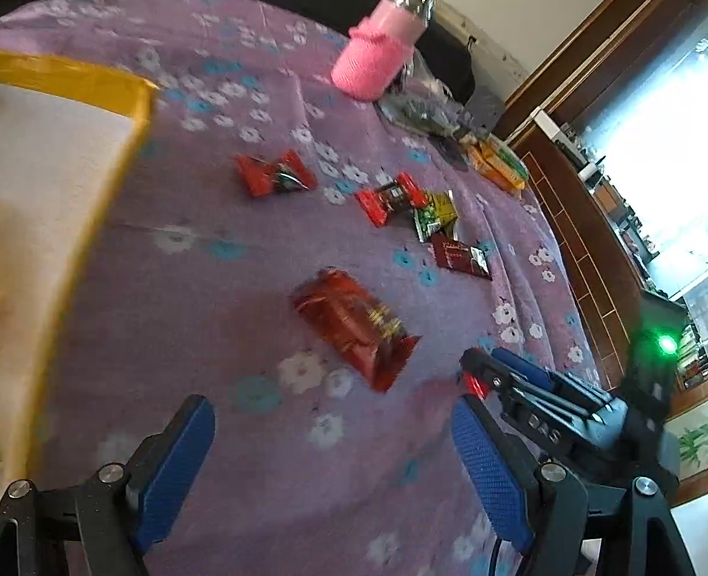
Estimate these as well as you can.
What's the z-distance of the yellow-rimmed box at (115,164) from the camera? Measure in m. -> 0.138 meters
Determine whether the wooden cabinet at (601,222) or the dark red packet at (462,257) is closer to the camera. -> The dark red packet
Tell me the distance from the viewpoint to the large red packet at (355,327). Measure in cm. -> 19.5 centimeters
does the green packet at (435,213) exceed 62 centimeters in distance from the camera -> No
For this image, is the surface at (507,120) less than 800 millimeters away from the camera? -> No
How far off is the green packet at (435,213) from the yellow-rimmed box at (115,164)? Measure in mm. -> 266 millimeters
